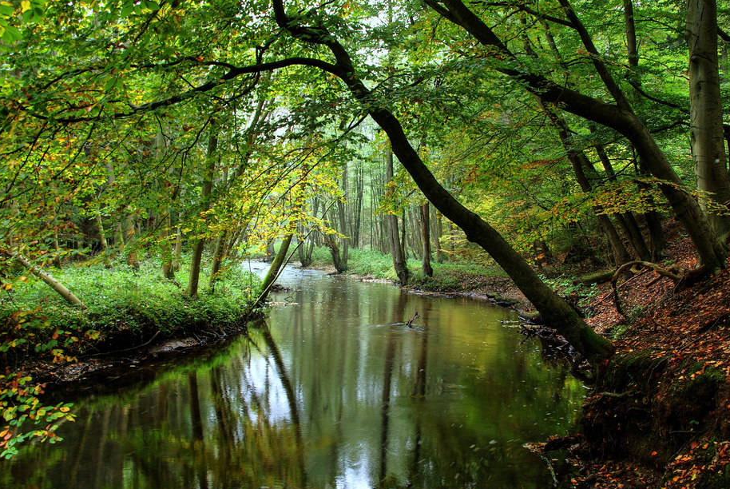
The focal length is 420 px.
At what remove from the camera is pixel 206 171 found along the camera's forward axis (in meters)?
5.44

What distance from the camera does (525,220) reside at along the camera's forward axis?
27.1 ft

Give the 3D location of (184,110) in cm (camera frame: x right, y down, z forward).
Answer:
(-231, -171, 533)

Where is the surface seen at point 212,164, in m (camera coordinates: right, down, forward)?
(-2.26, -1.18, 6.18)

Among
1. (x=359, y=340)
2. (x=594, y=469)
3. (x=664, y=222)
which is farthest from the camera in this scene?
(x=664, y=222)

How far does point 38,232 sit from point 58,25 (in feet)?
6.82

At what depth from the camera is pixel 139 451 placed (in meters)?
5.87

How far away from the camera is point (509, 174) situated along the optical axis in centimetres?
777

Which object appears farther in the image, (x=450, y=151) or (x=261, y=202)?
(x=450, y=151)

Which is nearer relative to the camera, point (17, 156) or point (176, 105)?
point (17, 156)

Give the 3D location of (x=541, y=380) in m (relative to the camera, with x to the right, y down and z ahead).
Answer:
(3.44, 2.66, 8.17)

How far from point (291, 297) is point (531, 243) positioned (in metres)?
14.0

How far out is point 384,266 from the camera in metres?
29.6

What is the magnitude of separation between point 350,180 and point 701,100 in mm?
33739

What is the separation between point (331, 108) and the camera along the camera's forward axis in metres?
4.86

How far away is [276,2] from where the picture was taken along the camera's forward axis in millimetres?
5007

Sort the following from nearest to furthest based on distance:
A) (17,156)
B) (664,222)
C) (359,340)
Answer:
(17,156)
(359,340)
(664,222)

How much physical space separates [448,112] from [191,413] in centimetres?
638

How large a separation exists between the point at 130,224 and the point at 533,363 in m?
11.3

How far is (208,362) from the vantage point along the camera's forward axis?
33.0 ft

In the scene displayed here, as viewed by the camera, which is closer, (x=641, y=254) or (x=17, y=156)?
(x=17, y=156)

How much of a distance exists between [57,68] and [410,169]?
4.23 m

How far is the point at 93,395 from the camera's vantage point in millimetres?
7668
